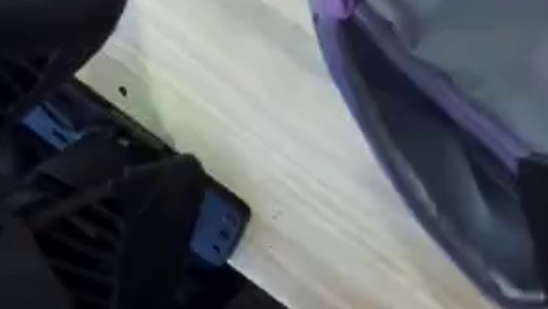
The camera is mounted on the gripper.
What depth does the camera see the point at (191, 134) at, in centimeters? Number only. 46.6
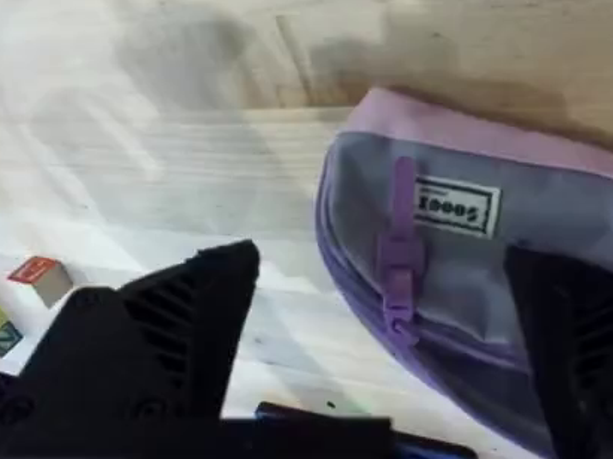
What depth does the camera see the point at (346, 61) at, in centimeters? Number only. 24.6
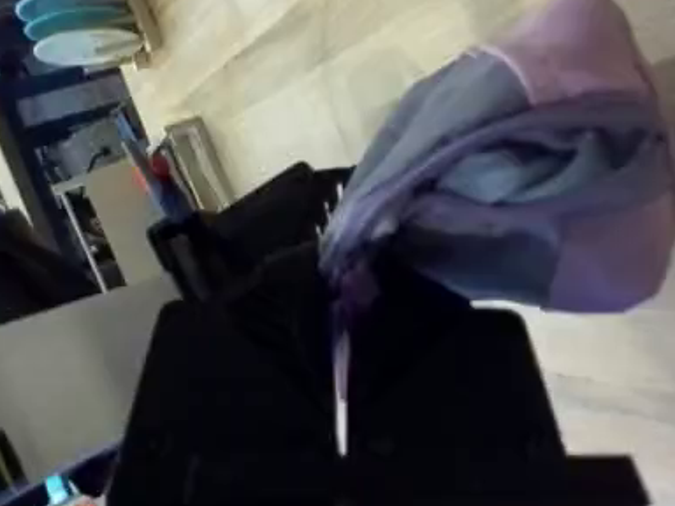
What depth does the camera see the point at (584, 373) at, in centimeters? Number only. 37.2
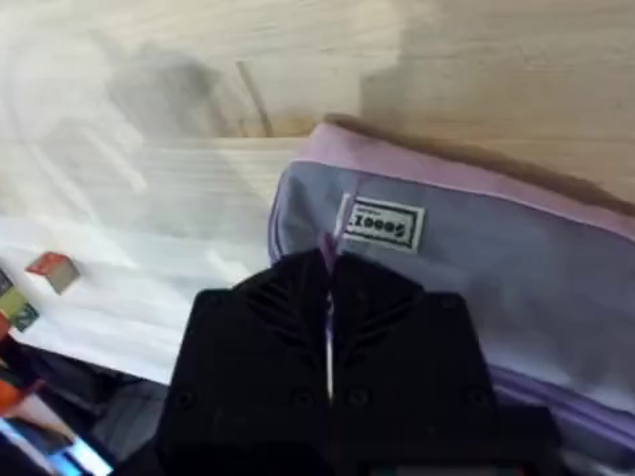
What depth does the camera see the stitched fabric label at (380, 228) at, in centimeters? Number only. 22.3
